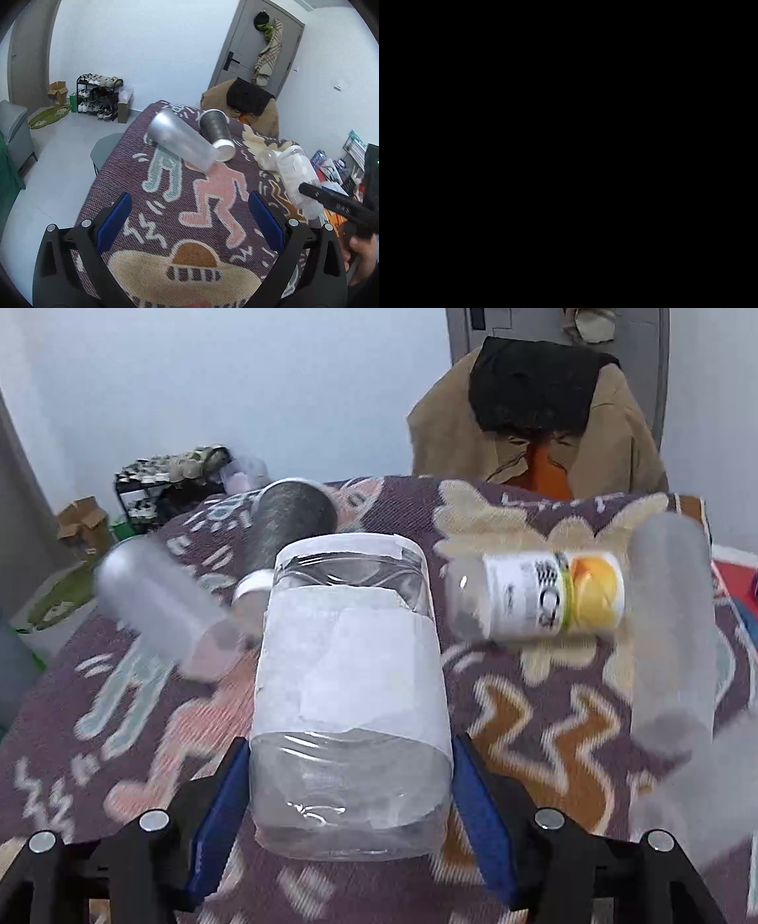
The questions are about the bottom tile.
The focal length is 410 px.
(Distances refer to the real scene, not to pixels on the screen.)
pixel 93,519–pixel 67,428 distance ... 0.631m.
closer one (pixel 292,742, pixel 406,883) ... Pixel 292,742.
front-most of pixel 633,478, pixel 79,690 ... Pixel 79,690.
